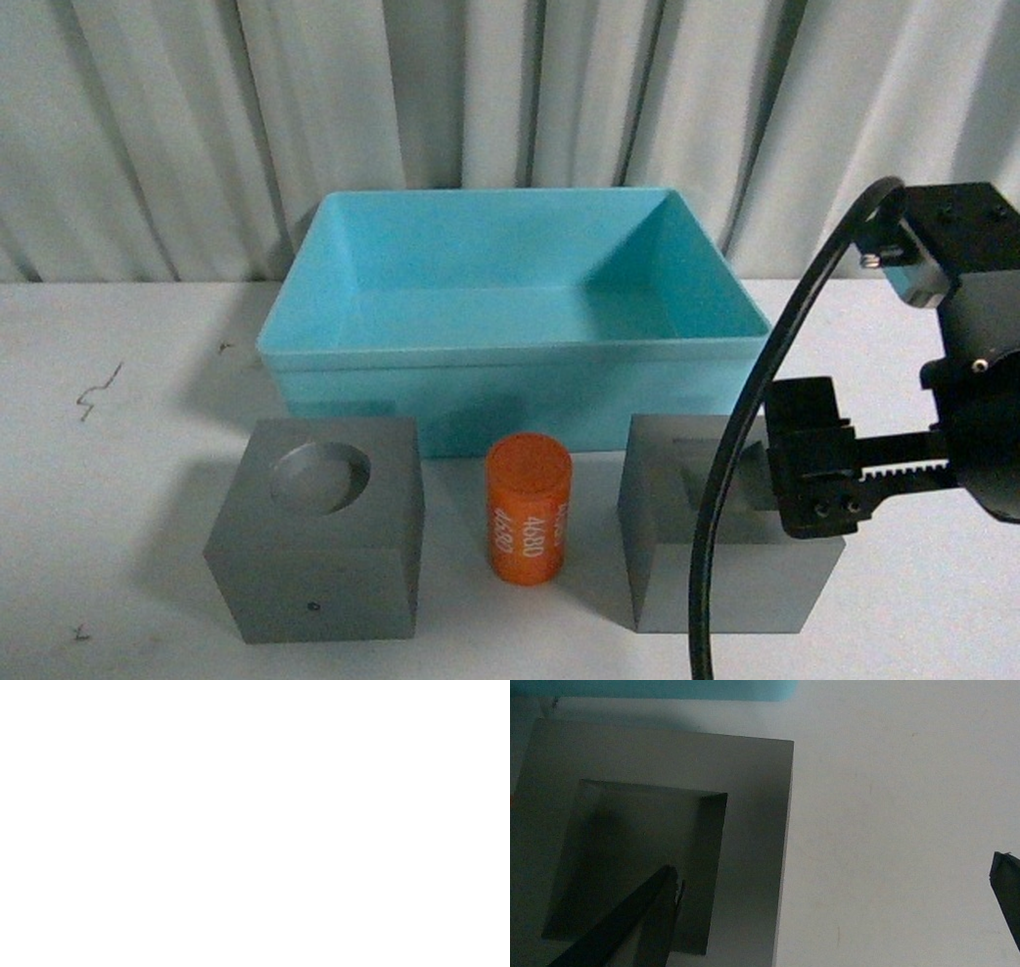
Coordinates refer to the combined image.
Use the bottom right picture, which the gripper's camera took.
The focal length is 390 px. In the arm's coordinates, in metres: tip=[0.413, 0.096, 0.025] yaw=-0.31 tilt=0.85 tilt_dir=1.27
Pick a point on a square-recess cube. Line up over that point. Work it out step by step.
Square-recess cube: pixel (753, 836)
Where the gripper would land: (802, 892)
Gap right in the image ≈ -0.019 m
Gap up in the image ≈ 0.014 m
Image right, in the arm's axes = (cos(yaw), sin(yaw)) = (cos(-0.31), sin(-0.31)) = (0.952, -0.305)
Image up, in the arm's axes = (-sin(yaw), cos(yaw)) = (0.305, 0.952)
Move = gap right × image right + gap up × image up = -0.019 × (0.952, -0.305) + 0.014 × (0.305, 0.952) = (-0.014, 0.019) m
Target = tip + move = (0.413, 0.096) + (-0.014, 0.019) = (0.399, 0.115) m
Distance to move = √((-0.014)² + 0.019²) = 0.024 m
Lined up before moving (within 0.02 m)? 0.024 ≥ 0.02, so no
